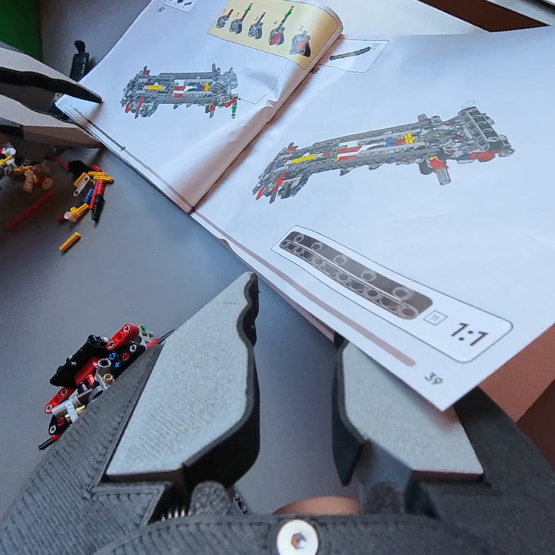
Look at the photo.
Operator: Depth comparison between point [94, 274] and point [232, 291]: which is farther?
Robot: Comparing how far point [94, 274] and point [232, 291] are from the camera, the farther is point [94, 274].
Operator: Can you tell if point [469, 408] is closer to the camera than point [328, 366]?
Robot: yes
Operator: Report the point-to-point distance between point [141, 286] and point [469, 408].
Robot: Going straight from point [141, 286] to point [469, 408] covers 266mm.
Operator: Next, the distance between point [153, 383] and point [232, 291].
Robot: The real-world distance between point [153, 383] and point [232, 291] is approximately 47mm.
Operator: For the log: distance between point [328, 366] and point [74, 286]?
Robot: A straight line from point [328, 366] to point [74, 286] would be 246mm long.
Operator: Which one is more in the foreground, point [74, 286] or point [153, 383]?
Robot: In this photo, of point [74, 286] and point [153, 383], the one closer to the camera is point [153, 383].
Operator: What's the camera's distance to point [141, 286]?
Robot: The camera sees point [141, 286] at a depth of 287mm.
